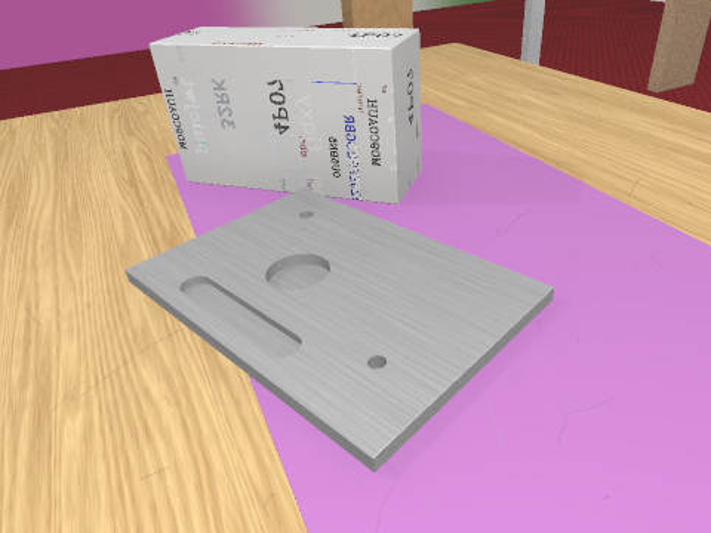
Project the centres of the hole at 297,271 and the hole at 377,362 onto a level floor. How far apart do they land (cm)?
8.2cm
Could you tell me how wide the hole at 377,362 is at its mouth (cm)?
0.8cm
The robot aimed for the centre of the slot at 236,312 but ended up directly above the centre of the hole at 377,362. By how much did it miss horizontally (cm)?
7.6cm
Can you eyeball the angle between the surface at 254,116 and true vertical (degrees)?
0 degrees
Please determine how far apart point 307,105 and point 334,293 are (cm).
13.8cm
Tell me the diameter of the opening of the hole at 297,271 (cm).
3.3cm
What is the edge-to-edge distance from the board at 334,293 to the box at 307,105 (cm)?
0.5cm
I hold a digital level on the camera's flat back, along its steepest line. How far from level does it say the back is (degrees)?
57 degrees
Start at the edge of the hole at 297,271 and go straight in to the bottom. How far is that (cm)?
0.7cm
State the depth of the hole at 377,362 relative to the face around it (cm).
0.7cm
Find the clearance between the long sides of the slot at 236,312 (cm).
1.5cm
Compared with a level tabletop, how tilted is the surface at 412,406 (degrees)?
1 degree
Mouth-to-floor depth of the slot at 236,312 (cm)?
0.4cm
